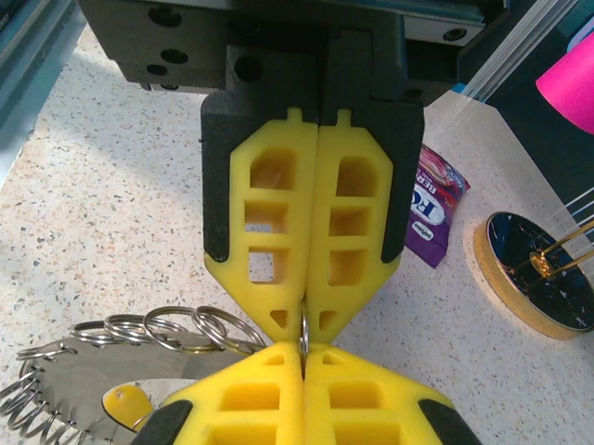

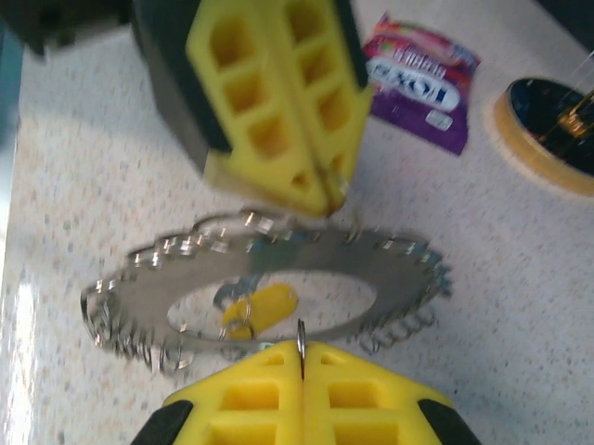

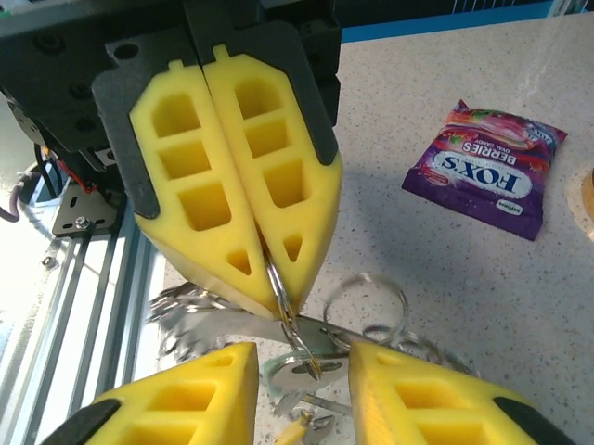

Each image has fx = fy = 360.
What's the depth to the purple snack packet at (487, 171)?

37.1 cm

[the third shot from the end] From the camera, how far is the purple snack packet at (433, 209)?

37.3 cm

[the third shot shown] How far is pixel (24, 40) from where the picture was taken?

8.8 cm

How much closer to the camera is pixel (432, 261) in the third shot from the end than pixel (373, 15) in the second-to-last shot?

9.4 cm

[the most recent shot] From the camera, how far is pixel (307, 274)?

8.5 cm

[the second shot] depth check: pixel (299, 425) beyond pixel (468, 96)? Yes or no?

No

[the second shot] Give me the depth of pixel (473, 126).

37.3 cm

